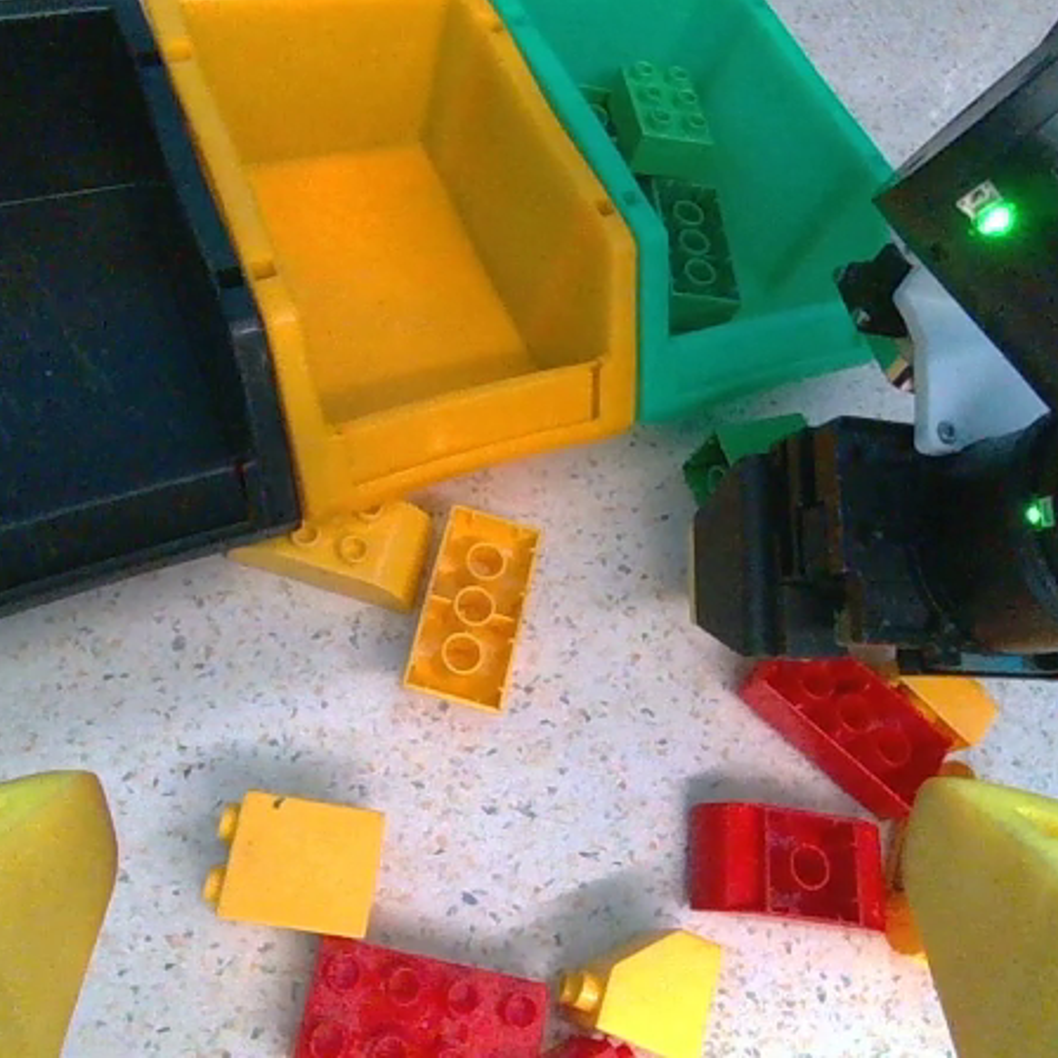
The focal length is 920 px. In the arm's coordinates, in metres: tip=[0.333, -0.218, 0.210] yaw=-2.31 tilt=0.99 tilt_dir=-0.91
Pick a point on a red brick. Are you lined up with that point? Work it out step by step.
Red brick: pixel (848, 730)
Where the gripper would land if lowered straight down: (346, 923)
Offset right in the image: about 0.161 m
Offset up in the image: about 0.063 m
Image right, in the arm's axes = (cos(yaw), sin(yaw)) = (cos(-2.31), sin(-2.31)) = (-0.674, -0.739)
Image up, in the arm's axes = (-sin(yaw), cos(yaw)) = (0.739, -0.674)
Move = offset right * image right + offset up * image up = 0.161 * (-0.674, -0.739) + 0.063 * (0.739, -0.674) = (-0.062, -0.161) m
Target = tip + move = (0.333, -0.218) + (-0.062, -0.161) = (0.271, -0.379) m
Length of the move = sqrt((-0.062)^2 + (-0.161)^2) = 0.173 m
Lined up (within 0.02 m)? 0.173 >= 0.02, so no
